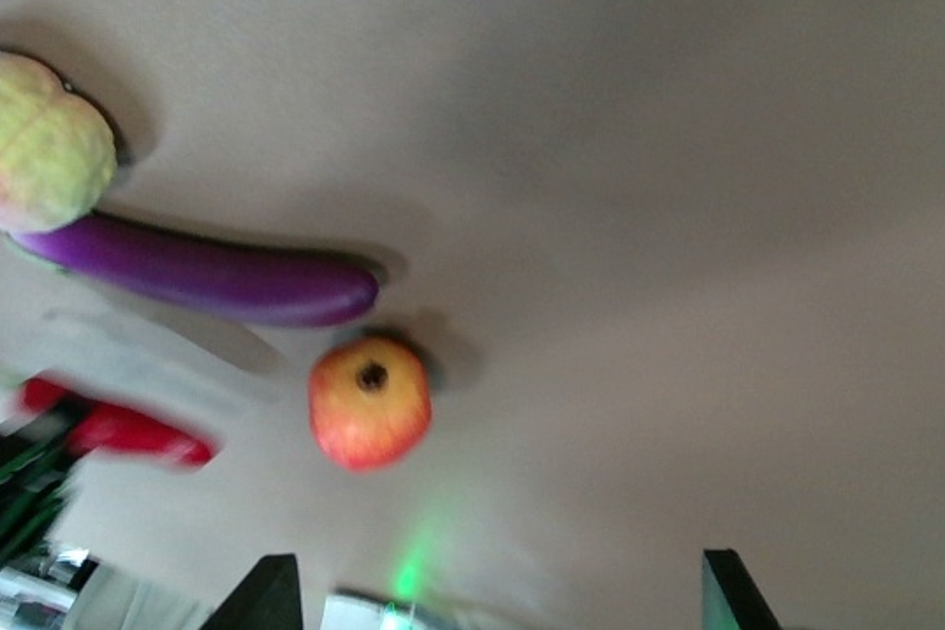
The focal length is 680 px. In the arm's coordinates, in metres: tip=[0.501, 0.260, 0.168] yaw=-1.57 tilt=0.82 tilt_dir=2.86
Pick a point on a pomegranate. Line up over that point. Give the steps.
Pomegranate: at (370, 402)
Where the gripper would land: (633, 143)
Error right in the image ≈ -0.123 m
Error up in the image ≈ -0.159 m
Image right, in the arm's axes = (cos(yaw), sin(yaw)) = (cos(-1.57), sin(-1.57)) = (0.001, -1.000)
Image up, in the arm's axes = (-sin(yaw), cos(yaw)) = (1.000, 0.001)
Move = error right × image right + error up × image up = -0.123 × (0.001, -1.000) + (-0.159) × (1.000, 0.001) = (-0.159, 0.123) m
Goal = tip + move = (0.501, 0.260) + (-0.159, 0.123) = (0.342, 0.383) m
Length of the move = √((-0.159)² + 0.123²) = 0.201 m
Lined up already (within 0.02 m)? 0.201 ≥ 0.02, so no
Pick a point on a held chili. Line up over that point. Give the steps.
Held chili: at (122, 428)
Where the gripper would land: (633, 143)
Error right in the image ≈ -0.343 m
Error up in the image ≈ -0.273 m
Image right, in the arm's axes = (cos(yaw), sin(yaw)) = (cos(-1.57), sin(-1.57)) = (0.001, -1.000)
Image up, in the arm's axes = (-sin(yaw), cos(yaw)) = (1.000, 0.001)
Move = error right × image right + error up × image up = -0.343 × (0.001, -1.000) + (-0.273) × (1.000, 0.001) = (-0.273, 0.343) m
Goal = tip + move = (0.501, 0.260) + (-0.273, 0.343) = (0.228, 0.603) m
Length of the move = √((-0.273)² + 0.343²) = 0.438 m
Lined up already (within 0.02 m)? 0.438 ≥ 0.02, so no
